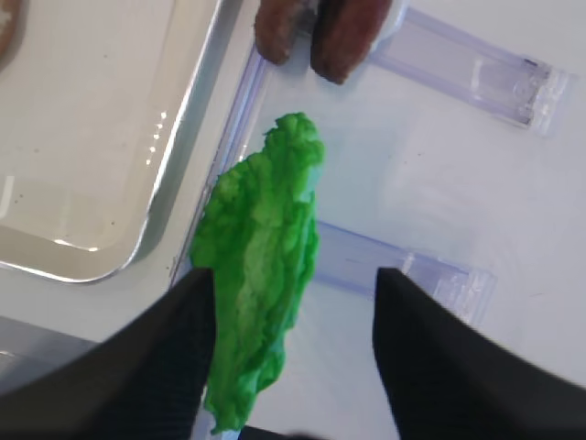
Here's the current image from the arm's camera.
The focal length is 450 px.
From the camera's viewpoint, the farther of point (420, 209) and point (70, 273) is point (420, 209).
As far as I can tell, point (524, 31) is 25.7 cm from the camera.
Relative to the camera, point (336, 302) is deeper than point (251, 292) by 10.7 cm.
The distance from the camera to point (155, 378) is 7.4 cm.
The distance separating point (420, 209) and point (70, 273) is roughly 19.2 cm.
